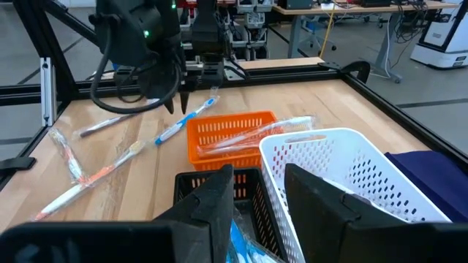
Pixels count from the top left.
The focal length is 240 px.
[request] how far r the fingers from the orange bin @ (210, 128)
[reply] 0.316m
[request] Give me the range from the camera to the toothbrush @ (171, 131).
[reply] 0.462m
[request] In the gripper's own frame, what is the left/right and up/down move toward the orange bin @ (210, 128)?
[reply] 0.056m left; 0.086m down
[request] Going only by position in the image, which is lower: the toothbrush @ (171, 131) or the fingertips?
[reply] the fingertips
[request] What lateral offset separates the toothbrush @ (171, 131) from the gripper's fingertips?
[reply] 0.136m left
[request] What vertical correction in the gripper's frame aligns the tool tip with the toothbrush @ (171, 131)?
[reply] 0.105m down
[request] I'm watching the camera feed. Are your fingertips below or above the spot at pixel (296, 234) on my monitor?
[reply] above
